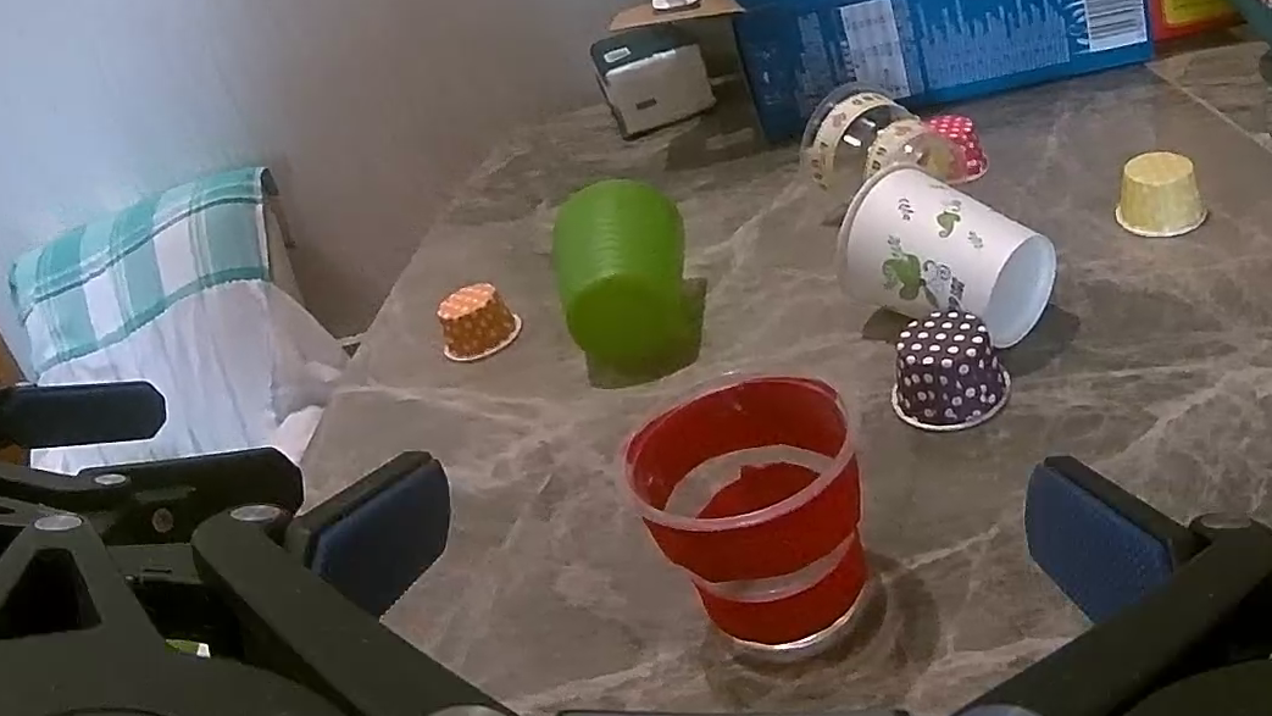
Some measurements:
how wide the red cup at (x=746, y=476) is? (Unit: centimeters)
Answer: 6.0 cm
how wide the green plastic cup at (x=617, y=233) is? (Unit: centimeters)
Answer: 6.4 cm
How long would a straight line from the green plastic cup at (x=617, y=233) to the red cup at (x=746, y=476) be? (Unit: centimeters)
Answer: 20.3 cm
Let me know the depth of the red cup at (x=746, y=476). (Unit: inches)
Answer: 11.2 in
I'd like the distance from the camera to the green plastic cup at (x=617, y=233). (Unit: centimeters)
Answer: 46.1 cm
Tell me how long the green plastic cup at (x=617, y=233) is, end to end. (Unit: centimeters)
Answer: 10.2 cm
